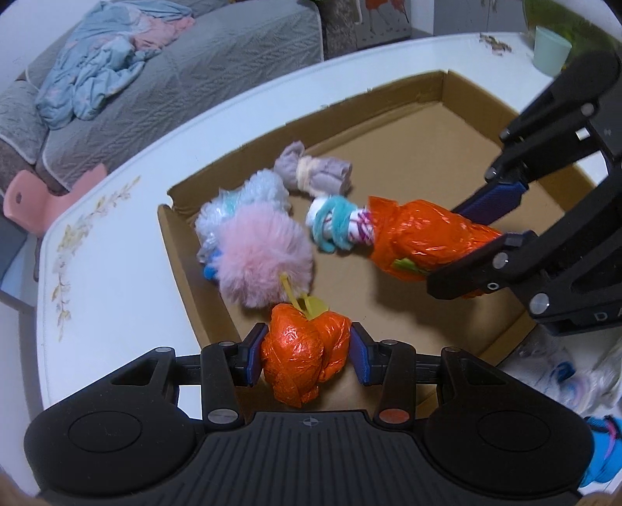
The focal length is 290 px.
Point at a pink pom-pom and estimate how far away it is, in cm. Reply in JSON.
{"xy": [262, 243], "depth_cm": 16.4}
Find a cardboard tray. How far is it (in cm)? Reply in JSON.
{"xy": [418, 136], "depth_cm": 25.5}
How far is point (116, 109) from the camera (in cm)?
70.2
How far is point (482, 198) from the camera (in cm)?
12.4
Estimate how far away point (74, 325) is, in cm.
23.1
